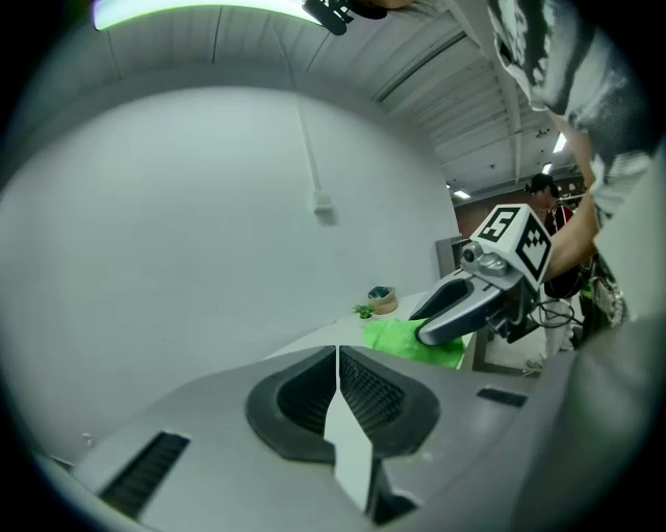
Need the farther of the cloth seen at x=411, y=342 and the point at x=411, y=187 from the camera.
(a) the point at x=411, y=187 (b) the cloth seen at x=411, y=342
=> (a) the point at x=411, y=187
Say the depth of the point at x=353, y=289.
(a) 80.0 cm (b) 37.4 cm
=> (a) 80.0 cm
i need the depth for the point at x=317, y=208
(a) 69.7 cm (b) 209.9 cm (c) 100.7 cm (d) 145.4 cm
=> (a) 69.7 cm
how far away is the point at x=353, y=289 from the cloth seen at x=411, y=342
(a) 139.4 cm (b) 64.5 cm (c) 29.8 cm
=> (b) 64.5 cm
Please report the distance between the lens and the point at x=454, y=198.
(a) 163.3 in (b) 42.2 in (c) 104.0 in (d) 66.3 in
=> (a) 163.3 in
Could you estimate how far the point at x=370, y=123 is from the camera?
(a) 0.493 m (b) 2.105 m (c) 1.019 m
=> (c) 1.019 m
